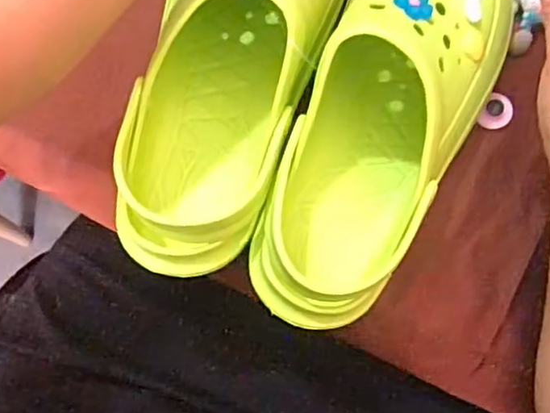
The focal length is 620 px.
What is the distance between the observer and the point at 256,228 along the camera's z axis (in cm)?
37.6

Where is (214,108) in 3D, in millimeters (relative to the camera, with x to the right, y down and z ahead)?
(-40, -66, 426)

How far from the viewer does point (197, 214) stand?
405mm

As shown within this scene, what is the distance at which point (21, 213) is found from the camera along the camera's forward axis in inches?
40.96

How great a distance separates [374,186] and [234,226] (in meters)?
0.104

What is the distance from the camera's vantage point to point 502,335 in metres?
0.403

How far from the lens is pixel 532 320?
0.400 metres

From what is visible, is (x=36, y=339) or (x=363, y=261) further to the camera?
(x=36, y=339)

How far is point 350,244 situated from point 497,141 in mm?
130

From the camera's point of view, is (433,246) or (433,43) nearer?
(433,43)

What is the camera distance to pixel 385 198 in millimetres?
410

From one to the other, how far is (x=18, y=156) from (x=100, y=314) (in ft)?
0.409

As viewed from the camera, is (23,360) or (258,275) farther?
(23,360)

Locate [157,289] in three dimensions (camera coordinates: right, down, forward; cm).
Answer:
(-8.6, 6.1, 45.6)

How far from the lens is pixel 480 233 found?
0.418 meters

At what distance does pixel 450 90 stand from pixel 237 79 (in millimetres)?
145

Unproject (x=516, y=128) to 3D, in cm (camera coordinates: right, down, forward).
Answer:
(16.9, -5.4, 43.2)

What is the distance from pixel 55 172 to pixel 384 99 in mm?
236

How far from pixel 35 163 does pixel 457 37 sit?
0.973 feet

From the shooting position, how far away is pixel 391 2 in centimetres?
37.1

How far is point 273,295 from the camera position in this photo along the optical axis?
14.30 inches
